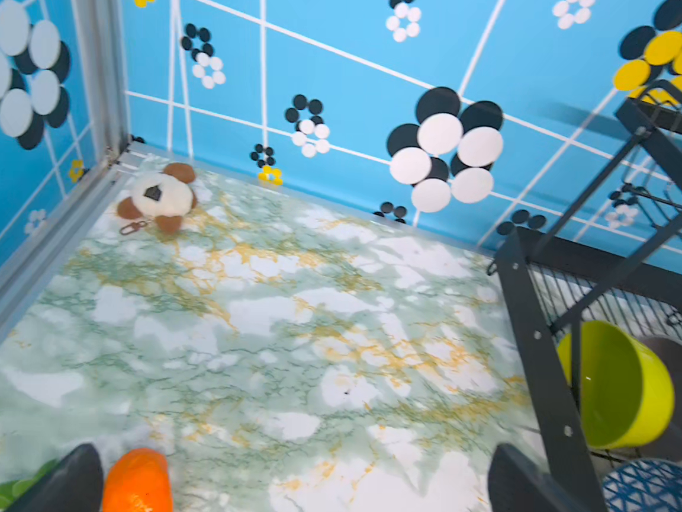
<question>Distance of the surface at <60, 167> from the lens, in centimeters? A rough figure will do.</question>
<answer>~47 cm.</answer>
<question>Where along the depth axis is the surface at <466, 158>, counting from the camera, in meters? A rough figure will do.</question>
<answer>~0.57 m.</answer>
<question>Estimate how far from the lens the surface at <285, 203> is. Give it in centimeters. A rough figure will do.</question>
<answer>~56 cm.</answer>
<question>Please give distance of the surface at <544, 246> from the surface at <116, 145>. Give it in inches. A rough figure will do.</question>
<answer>~24 in.</answer>
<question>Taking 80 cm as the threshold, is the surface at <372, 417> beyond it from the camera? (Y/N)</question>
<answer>N.</answer>
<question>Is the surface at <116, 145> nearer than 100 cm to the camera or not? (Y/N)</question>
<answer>Y.</answer>
